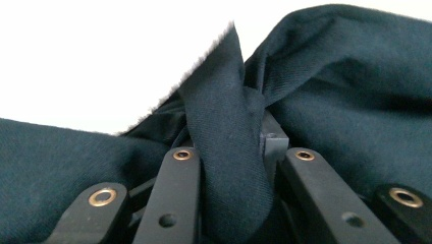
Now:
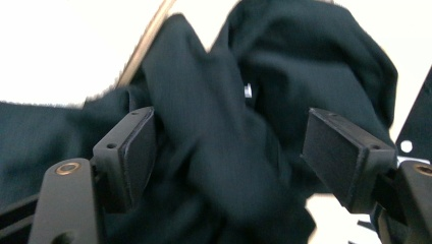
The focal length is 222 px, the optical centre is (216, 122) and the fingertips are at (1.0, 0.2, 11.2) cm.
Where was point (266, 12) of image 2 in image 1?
[334, 26]
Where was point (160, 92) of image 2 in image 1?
[205, 127]
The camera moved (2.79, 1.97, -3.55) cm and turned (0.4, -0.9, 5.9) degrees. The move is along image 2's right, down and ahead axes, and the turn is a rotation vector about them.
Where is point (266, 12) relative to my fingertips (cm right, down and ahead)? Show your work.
Same point in image 1: (334, 26)
Lens distortion: small
With the camera's turn undone = (334, 26) rotated by (-0.4, 0.9, -5.9) degrees = (328, 15)
Shift in x = 328 - 266 = 62 px
Pixels from centre = 328 - 216 = 112 px
Depth = (focal length * move right - pixels from centre * move ahead) / shift = (222 * 2.79 - 112 * (-3.55)) / 62 = (619.38 - (-397.6)) / 62 = 1016.98 / 62 = 16.4 cm
Right of the camera = (x - centre x) * depth / focal length = (266 - 216) * 16.4 / 222 = 3.7 cm
Down from the camera = (y - centre y) * depth / focal length = (12 - 122) * 16.4 / 222 = -8.1 cm
Offset = (right, down, depth) - fingertips = (3.7, -8.1, 16.4) - (1.0, 0.2, 11.2) = (2.7, -8.3, 5.2) cm
Would closing now pinch that exact spot? no
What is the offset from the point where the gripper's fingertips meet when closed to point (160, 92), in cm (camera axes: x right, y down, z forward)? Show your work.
Same point in image 1: (205, 127)
Lens distortion: small
With the camera's turn undone = (205, 127) rotated by (-0.4, 0.9, -5.9) degrees = (209, 129)
Shift in x = 209 - 160 = 49 px
Pixels from centre = 209 - 216 = -7 px
Depth = (focal length * move right - pixels from centre * move ahead) / shift = (222 * 2.79 - (-7) * (-3.55)) / 49 = (619.38 - 24.85) / 49 = 594.53 / 49 = 12.1 cm
Right of the camera = (x - centre x) * depth / focal length = (160 - 216) * 12.1 / 222 = -3.1 cm
Down from the camera = (y - centre y) * depth / focal length = (92 - 122) * 12.1 / 222 = -1.6 cm
Offset = (right, down, depth) - fingertips = (-3.1, -1.6, 12.1) - (1.0, 0.2, 11.2) = (-4.1, -1.8, 0.9) cm
Would closing now pinch that exact spot? maybe
